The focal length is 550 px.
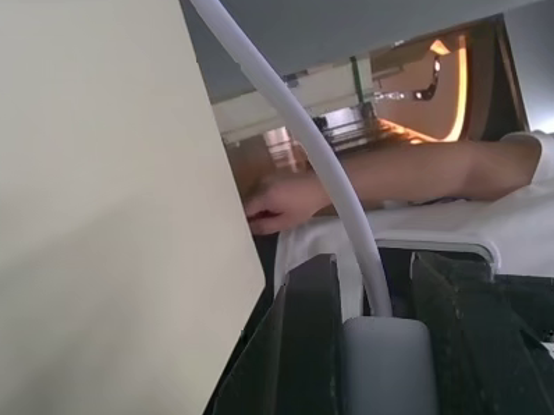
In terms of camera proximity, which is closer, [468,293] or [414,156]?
[468,293]

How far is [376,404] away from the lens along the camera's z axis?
0.071 metres

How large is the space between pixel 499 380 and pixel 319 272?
3.5 centimetres

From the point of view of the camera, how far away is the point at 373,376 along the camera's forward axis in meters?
0.074

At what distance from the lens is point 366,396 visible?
2.83 inches

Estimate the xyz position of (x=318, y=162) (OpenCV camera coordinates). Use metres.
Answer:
(0.008, -0.008, 0.102)

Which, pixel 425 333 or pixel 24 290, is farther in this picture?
pixel 24 290

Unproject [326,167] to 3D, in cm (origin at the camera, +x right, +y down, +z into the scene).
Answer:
(0.9, -0.7, 10.1)

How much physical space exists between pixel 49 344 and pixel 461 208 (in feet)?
2.089

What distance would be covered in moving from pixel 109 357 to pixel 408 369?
0.200 meters

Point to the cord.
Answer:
(288, 121)

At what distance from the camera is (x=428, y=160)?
75.7cm

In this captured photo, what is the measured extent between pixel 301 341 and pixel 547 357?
31 millimetres

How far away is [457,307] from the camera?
0.072 meters

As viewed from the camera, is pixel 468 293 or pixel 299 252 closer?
pixel 468 293

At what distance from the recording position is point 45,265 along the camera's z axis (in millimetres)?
219

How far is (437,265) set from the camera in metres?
0.088

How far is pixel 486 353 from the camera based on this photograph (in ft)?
0.209
